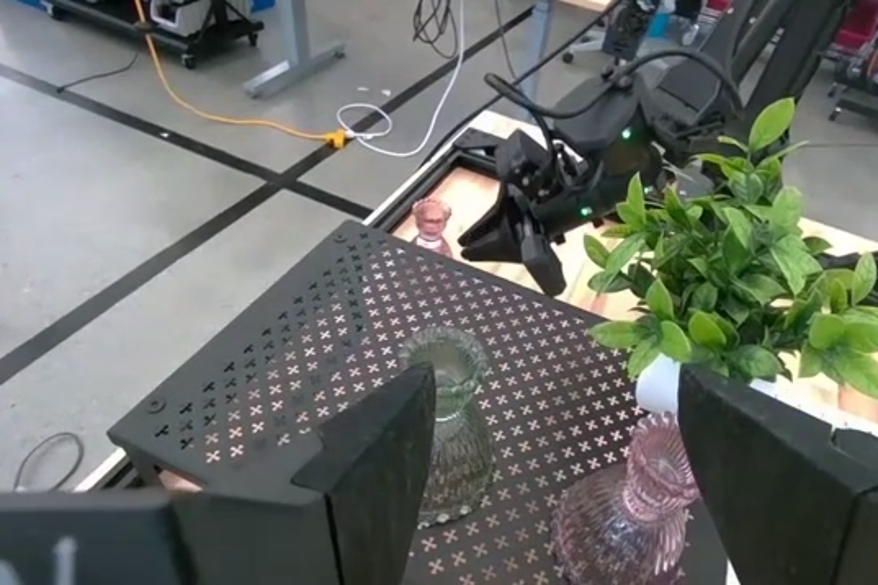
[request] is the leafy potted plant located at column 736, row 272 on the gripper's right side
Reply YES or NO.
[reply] YES
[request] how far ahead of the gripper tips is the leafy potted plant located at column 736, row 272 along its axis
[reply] 13.3cm
